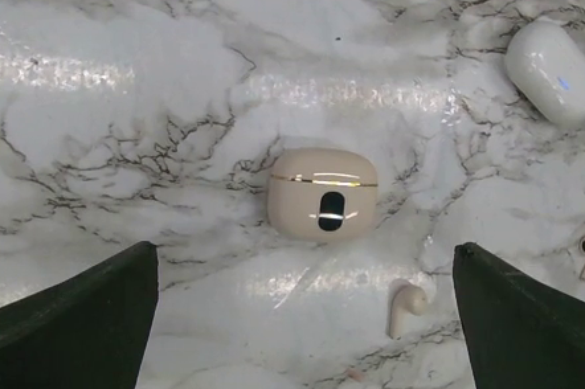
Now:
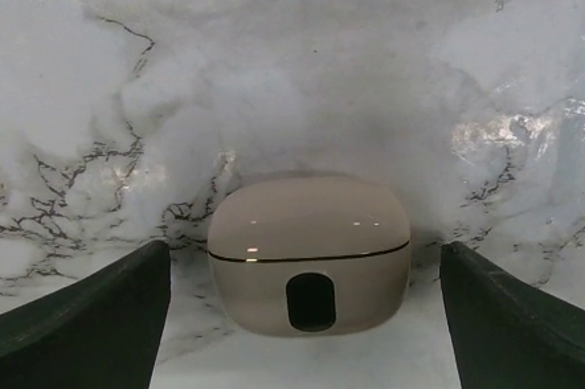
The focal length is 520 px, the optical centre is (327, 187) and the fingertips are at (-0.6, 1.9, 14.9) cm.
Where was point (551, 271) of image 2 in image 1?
[433, 228]
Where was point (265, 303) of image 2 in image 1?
[307, 209]
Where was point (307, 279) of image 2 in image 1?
[332, 196]
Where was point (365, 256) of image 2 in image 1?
[363, 185]
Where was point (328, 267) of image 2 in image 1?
[344, 190]
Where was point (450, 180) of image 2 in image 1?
[389, 167]
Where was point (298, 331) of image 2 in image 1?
[320, 230]
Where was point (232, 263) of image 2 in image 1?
[293, 183]
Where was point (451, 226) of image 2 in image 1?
[387, 194]
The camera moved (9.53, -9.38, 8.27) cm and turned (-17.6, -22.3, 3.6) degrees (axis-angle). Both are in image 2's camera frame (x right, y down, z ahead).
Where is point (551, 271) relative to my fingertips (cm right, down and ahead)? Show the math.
Same point in image 1: (433, 228)
Lens distortion: small
Without the rotation = (433, 228) rotated by (17.6, 22.3, -3.6) degrees = (681, 41)
Shift in y = 41 − 271 = -230 px
Pixels from centre = 41 − 187 = -146 px
Depth = (focal length × move down − pixels from centre × move ahead) / shift = (520 × (-9.38) − (-146) × 8.27) / (-230) = (-4877.6 − (-1207.42)) / (-230) = -3670.18 / (-230) = 16.0 cm
Right of the camera = (x − centre x) × depth / focal length = (551 − 327) × 16.0 / 520 = 6.9 cm
Down from the camera = (y − centre y) × depth / focal length = (271 − 187) × 16.0 / 520 = 2.6 cm
Offset = (right, down, depth) − fingertips = (6.9, 2.6, 16.0) − (-0.6, 1.9, 14.9) = (7.5, 0.7, 1.1) cm
Between the fingers? no
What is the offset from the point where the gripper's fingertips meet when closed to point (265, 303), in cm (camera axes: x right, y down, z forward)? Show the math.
Same point in image 1: (307, 209)
Lens distortion: small
Without the rotation = (307, 209) rotated by (17.6, 22.3, -3.6) degrees = (518, 34)
Shift in y = 34 − 303 = -269 px
Pixels from centre = 34 − 187 = -153 px
Depth = (focal length × move down − pixels from centre × move ahead) / shift = (520 × (-9.38) − (-153) × 8.27) / (-269) = (-4877.6 − (-1265.31)) / (-269) = -3612.29 / (-269) = 13.4 cm
Right of the camera = (x − centre x) × depth / focal length = (265 − 327) × 13.4 / 520 = -1.6 cm
Down from the camera = (y − centre y) × depth / focal length = (303 − 187) × 13.4 / 520 = 3.0 cm
Offset = (right, down, depth) − fingertips = (-1.6, 3.0, 13.4) − (-0.6, 1.9, 14.9) = (-1.0, 1.1, -1.5) cm
Between the fingers? yes
